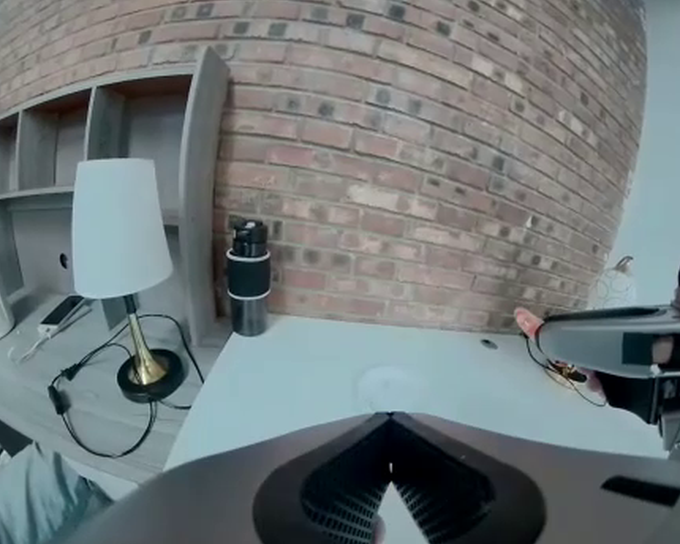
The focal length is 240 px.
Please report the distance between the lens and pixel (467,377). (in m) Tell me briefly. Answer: The distance from the camera to pixel (467,377) is 0.477 m.
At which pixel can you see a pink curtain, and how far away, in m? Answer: I can't answer that: there isn't a pink curtain in the photo.
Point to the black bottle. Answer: (250,280)
